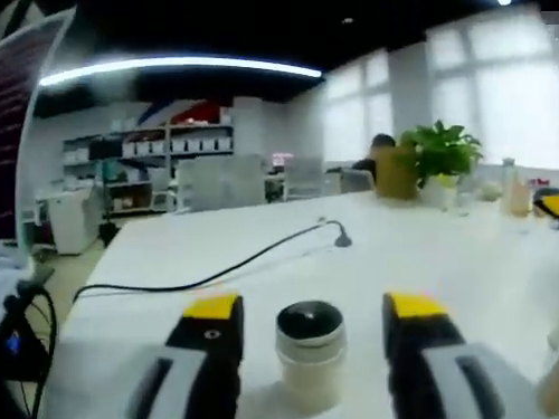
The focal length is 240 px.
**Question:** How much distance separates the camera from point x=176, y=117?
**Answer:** 447.0 cm

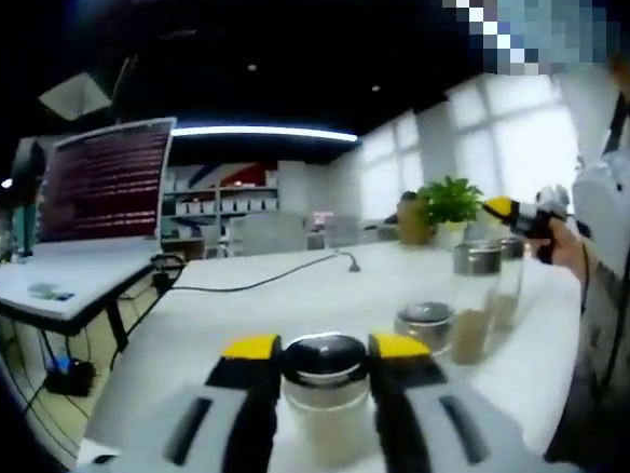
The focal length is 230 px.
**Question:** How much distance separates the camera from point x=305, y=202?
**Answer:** 551.4 cm

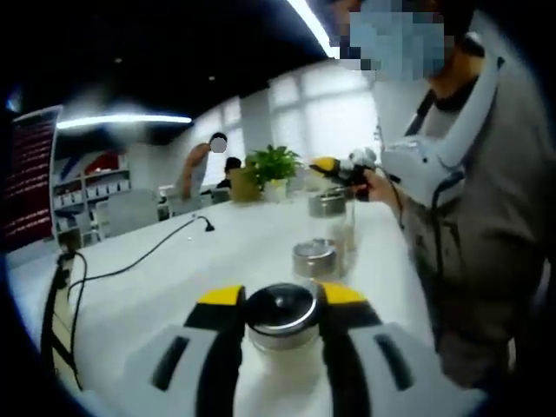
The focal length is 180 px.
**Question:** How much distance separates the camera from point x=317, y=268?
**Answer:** 15.3 cm

